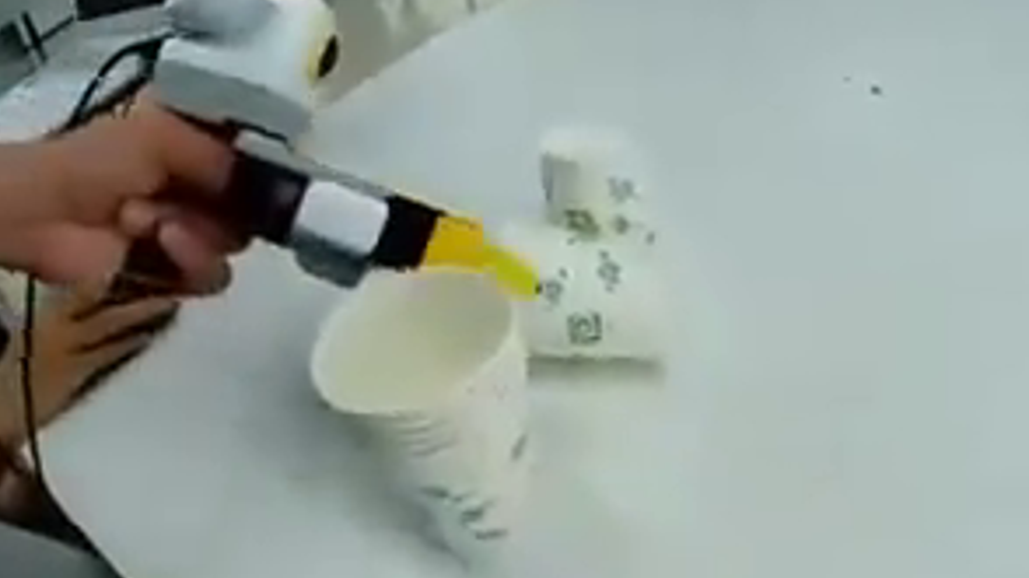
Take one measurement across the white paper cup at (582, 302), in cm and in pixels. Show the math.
True size ≈ 5.6 cm
Edge pixels: (582, 236), (582, 355)
Apparent size = 355 - 236 = 119 px
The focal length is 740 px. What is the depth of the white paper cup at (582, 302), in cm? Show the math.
Distance = focal length × true size / apparent size = 740 × 5.6 / 119 = 34.8 cm
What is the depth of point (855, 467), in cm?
29.9
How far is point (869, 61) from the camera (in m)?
0.592
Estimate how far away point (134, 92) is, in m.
0.485
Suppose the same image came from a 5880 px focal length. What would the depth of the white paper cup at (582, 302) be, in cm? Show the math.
Distance = focal length × true size / apparent size = 5880 × 5.6 / 119 = 276.7 cm
